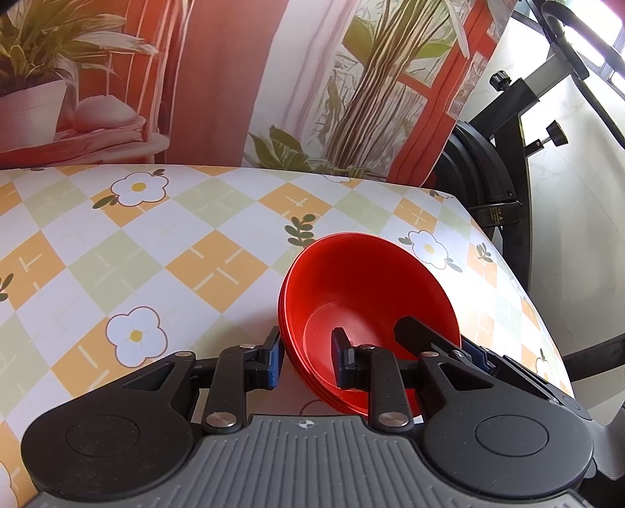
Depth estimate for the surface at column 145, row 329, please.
The surface at column 145, row 329 appears at a camera distance of 165mm.
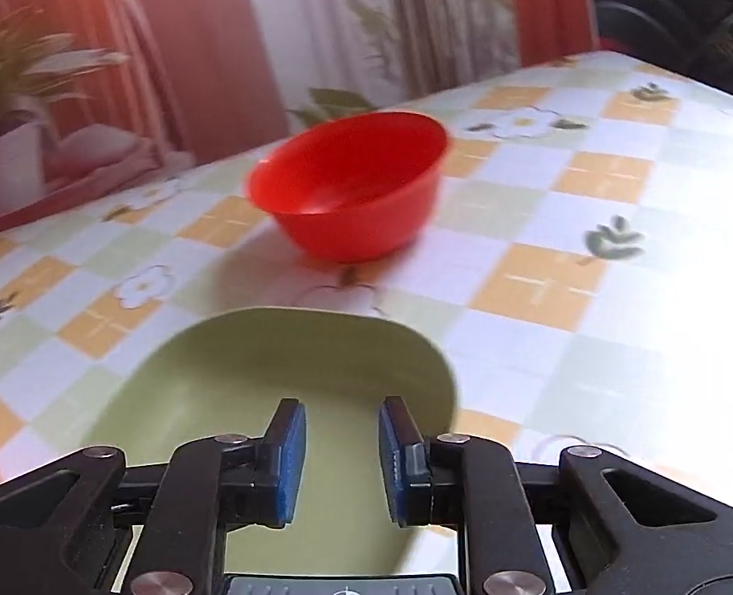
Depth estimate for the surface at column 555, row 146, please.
The surface at column 555, row 146 appears at a camera distance of 394mm.
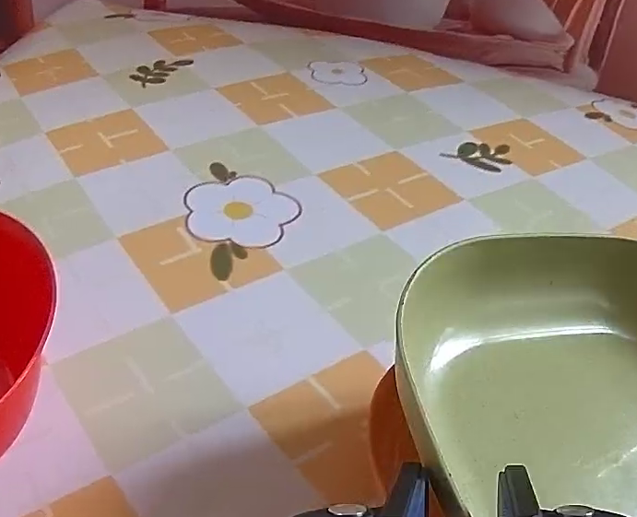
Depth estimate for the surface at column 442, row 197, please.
The surface at column 442, row 197 appears at a camera distance of 362mm.
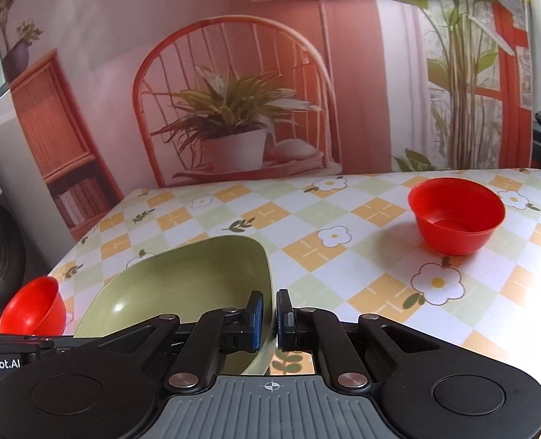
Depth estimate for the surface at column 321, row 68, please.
The surface at column 321, row 68 appears at a camera distance of 486mm.
